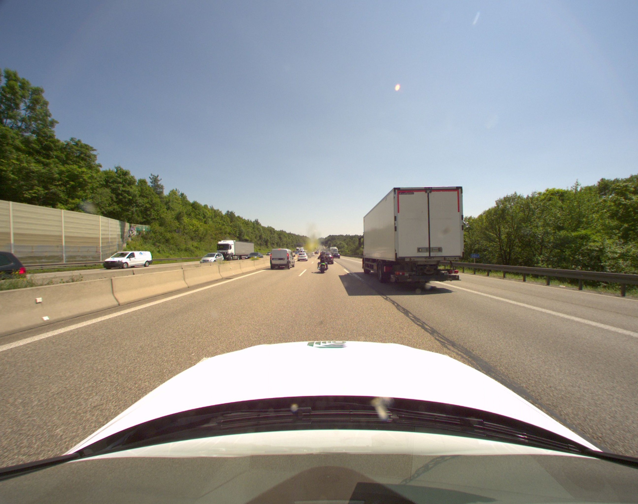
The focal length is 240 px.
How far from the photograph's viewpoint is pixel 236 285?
37.3 feet

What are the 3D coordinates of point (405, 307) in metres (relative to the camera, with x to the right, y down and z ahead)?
(2.26, 1.55, 6.58)

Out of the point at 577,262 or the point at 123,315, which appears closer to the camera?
the point at 123,315

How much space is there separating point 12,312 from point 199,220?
8130 centimetres

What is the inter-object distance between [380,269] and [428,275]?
11.4 feet

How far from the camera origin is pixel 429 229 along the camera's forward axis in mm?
8598

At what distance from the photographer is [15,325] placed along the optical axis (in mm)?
4689

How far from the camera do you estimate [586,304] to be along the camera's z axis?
21.9ft

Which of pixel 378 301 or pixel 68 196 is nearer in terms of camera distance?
pixel 378 301

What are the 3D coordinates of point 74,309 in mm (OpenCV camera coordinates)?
(-6071, 1423, 5822)

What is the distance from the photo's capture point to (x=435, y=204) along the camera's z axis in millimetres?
8480

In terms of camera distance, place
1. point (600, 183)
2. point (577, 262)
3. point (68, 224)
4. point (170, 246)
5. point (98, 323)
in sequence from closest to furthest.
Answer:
point (98, 323) < point (577, 262) < point (68, 224) < point (600, 183) < point (170, 246)

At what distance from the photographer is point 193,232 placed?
65802 mm

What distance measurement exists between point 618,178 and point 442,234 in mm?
49296

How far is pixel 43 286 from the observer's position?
5311 millimetres

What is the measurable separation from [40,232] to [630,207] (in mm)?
44451

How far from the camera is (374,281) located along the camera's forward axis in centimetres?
1216

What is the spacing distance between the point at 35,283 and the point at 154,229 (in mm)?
49720

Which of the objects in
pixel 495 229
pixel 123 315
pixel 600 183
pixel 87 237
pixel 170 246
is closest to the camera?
pixel 123 315

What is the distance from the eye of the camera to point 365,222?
1587cm

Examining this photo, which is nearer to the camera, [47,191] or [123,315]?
[123,315]

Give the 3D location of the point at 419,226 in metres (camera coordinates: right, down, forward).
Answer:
(3.47, -0.85, 8.58)

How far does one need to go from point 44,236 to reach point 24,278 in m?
25.9
